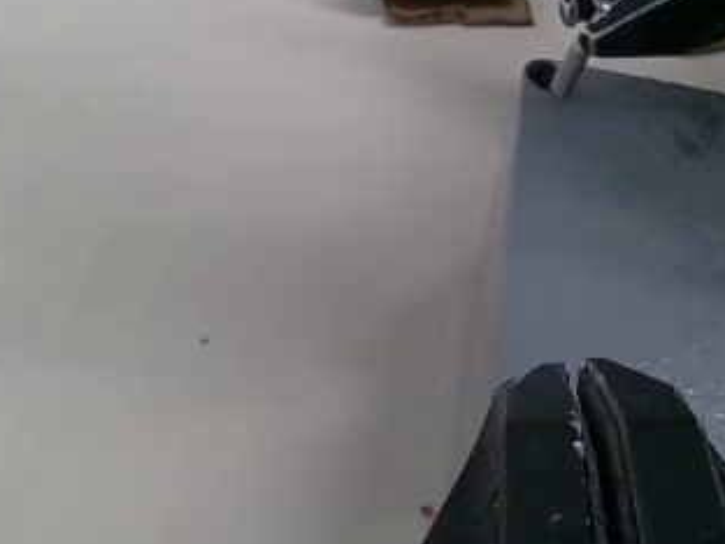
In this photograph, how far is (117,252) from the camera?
204mm

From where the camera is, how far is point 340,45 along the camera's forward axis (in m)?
0.25

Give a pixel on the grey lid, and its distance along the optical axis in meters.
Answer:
(721,261), 0.137 meters

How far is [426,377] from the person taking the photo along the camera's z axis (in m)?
0.18

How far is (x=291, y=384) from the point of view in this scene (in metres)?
0.18

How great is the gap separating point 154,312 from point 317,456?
0.05 metres

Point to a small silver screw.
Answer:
[572,66]

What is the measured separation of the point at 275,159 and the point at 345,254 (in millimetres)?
34

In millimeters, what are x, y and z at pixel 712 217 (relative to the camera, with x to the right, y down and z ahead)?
(56, -9, 141)

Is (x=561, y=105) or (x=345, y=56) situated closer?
(x=561, y=105)

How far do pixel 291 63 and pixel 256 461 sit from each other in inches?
4.49

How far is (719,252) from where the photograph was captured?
138mm

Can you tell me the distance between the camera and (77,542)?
0.17 m

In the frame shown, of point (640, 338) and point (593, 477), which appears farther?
point (640, 338)

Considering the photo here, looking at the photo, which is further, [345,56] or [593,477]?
[345,56]

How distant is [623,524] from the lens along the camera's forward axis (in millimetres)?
65

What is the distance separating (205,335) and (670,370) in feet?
0.33

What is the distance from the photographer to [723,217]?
0.14 m

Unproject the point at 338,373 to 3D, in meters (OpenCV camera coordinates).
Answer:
(-0.005, 0.020, 0.185)
